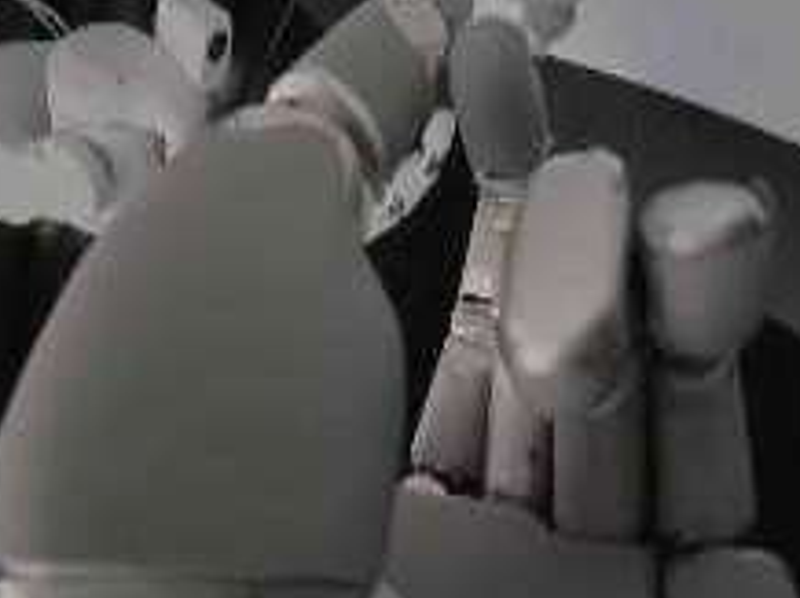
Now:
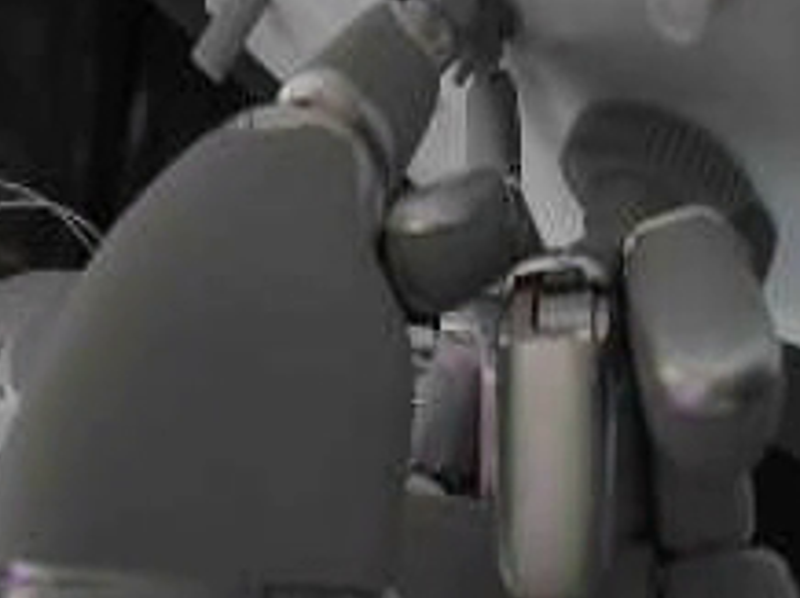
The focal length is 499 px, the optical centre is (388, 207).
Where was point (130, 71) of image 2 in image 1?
out of view
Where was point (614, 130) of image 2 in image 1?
out of view
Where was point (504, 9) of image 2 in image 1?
out of view
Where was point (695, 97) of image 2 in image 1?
out of view
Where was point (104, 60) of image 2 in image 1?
out of view
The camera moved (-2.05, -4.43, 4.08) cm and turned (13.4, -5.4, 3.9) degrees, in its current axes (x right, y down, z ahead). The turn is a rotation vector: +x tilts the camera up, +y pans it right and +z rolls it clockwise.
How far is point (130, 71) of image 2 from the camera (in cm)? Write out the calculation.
In image 1: out of view, so can't triangulate
Depth ≈ 124.5 cm
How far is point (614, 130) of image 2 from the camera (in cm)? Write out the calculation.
In image 1: out of view, so can't triangulate
Depth ≈ 12.1 cm
